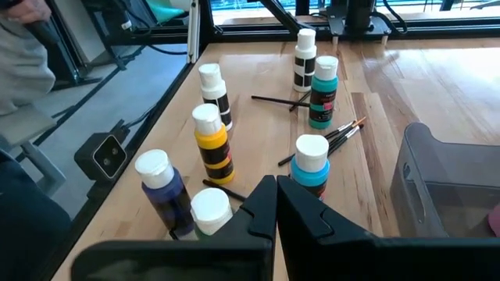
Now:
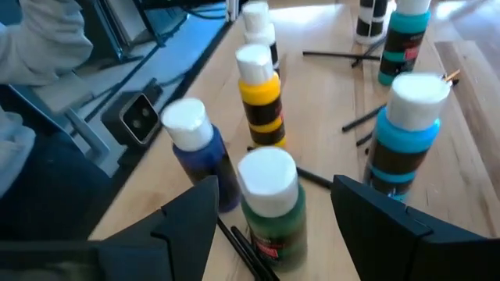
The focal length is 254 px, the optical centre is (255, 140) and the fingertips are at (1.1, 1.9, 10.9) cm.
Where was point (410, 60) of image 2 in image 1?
[328, 110]
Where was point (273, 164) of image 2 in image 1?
[214, 202]
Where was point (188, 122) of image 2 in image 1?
[155, 168]
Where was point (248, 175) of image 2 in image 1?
[196, 208]
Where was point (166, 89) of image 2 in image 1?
[131, 128]
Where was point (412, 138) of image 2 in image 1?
[312, 177]
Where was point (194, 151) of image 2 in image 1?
[159, 188]
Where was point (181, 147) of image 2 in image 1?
[149, 186]
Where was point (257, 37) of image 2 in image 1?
[211, 91]
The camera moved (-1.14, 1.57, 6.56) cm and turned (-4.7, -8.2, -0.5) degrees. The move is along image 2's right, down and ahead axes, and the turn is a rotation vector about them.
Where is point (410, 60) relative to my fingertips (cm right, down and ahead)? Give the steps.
Same point in image 1: (328, 110)
Lens distortion: small
Without the rotation = (328, 110) rotated by (4.7, 8.2, 0.5) degrees = (371, 87)
Shift in x = 371 − 410 = -39 px
Pixels from centre = 371 − 255 = 116 px
Depth = (focal length × move right − pixels from centre × move ahead) ÷ shift = (254 × (-1.14) − 116 × 6.56) ÷ (-39) = (-289.56 − 760.96) ÷ (-39) = -1050.52 ÷ (-39) = 26.9 cm
Right of the camera ≈ 16.7 cm
Down from the camera ≈ -8.6 cm
Offset = (right, down, depth) − fingertips = (16.7, -8.6, 26.9) − (1.1, 1.9, 10.9) = (15.6, -10.5, 16.0) cm
Would the fingertips close on that exact spot? no
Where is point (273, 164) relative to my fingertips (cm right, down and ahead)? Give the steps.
Same point in image 1: (214, 202)
Lens distortion: small
Without the rotation = (214, 202) rotated by (4.7, 8.2, 0.5) degrees = (251, 179)
Shift in x = 251 − 273 = -22 px
Pixels from centre = 251 − 255 = -4 px
Depth = (focal length × move right − pixels from centre × move ahead) ÷ shift = (254 × (-1.14) − (-4) × 6.56) ÷ (-22) = (-289.56 − (-26.24)) ÷ (-22) = -263.32 ÷ (-22) = 12.0 cm
Right of the camera = (x − centre x) × depth ÷ focal length = (273 − 255) × 12.0 ÷ 254 = 0.9 cm
Down from the camera = (y − centre y) × depth ÷ focal length = (164 − 140) × 12.0 ÷ 254 = 1.1 cm
Offset = (right, down, depth) − fingertips = (0.9, 1.1, 12.0) − (1.1, 1.9, 10.9) = (-0.2, -0.8, 1.1) cm
Would the fingertips close on that exact spot? maybe
